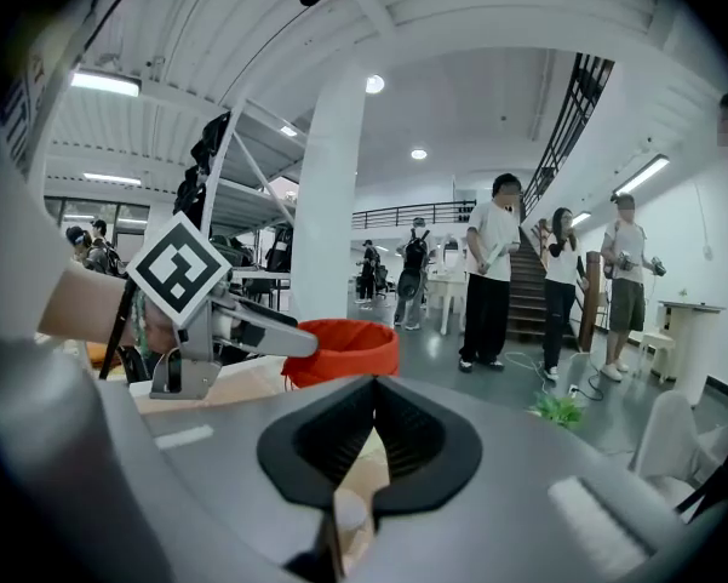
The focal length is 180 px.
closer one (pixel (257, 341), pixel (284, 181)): Pixel (257, 341).
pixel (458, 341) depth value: 2.16 m.
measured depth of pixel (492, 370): 1.39 m.
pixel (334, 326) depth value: 0.38 m.
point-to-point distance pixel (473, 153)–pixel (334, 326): 7.02 m.
